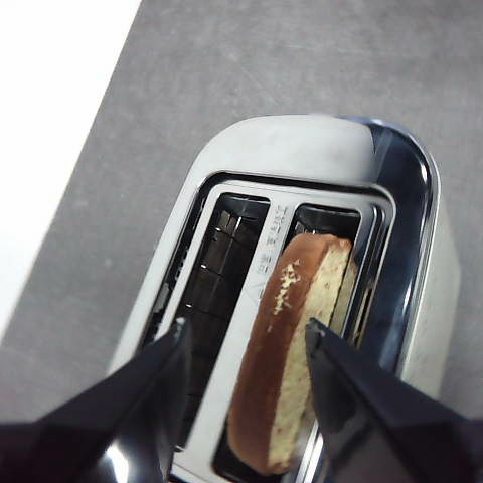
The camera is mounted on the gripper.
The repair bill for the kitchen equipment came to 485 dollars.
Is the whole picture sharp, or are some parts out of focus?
Some parts are out of focus, especially the dark gripper fingers close to the camera.
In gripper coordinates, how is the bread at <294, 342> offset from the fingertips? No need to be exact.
right by 2 cm, down by 3 cm and forward by 4 cm
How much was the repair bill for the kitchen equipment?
The repair bill was 485 dollars.
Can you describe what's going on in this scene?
A shiny silver toaster sits on a grey surface, seen from above, with a piece of bread in one of its two slots. Two dark gripper fingers reach in from the bottom of the view, on either side of the bread. A bright white area fills the upper left corner.
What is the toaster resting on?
The toaster is resting on a grey surface.
